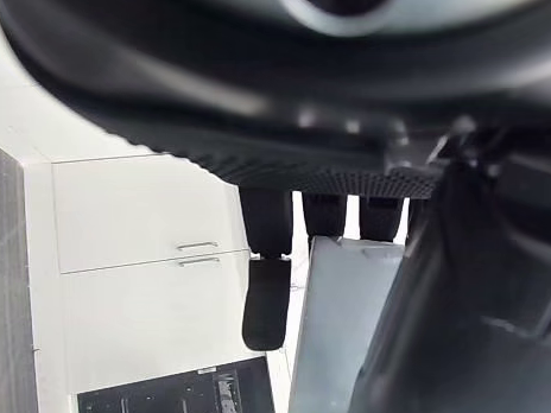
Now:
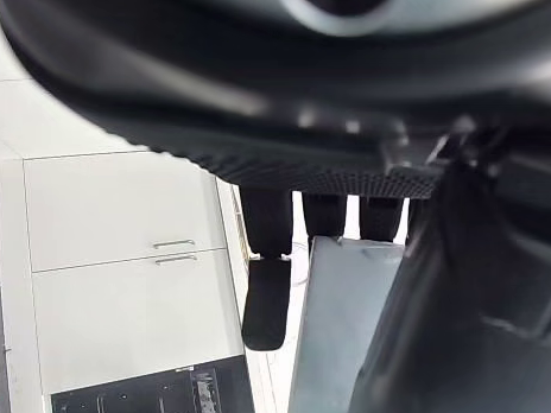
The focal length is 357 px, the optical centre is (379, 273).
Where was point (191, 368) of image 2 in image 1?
[214, 369]
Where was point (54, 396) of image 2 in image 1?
[80, 396]
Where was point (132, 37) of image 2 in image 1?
on the gripper
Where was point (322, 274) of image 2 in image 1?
moved
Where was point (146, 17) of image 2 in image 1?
on the gripper
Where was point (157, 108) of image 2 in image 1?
on the gripper
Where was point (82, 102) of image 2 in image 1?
on the gripper
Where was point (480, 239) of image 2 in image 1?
on the gripper
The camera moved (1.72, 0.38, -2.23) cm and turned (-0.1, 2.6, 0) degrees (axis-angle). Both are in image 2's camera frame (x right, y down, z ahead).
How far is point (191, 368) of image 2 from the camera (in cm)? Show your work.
Match in image 1: (214, 369)
Lens distortion: small
With the camera's turn undone = (214, 369) rotated by (0.1, -2.6, 0) degrees = (194, 370)
Shift in x = 194 - 191 = 3 px, too small to triangulate
Depth by eye ≈ 134.8 cm
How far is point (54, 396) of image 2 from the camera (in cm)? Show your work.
Match in image 1: (80, 396)
Lens distortion: small
With the camera's turn undone = (80, 396) rotated by (0.1, -2.6, 0) degrees = (52, 400)
Shift in y = 400 - 396 = 4 px, too small to triangulate
Depth by eye ≈ 126.2 cm
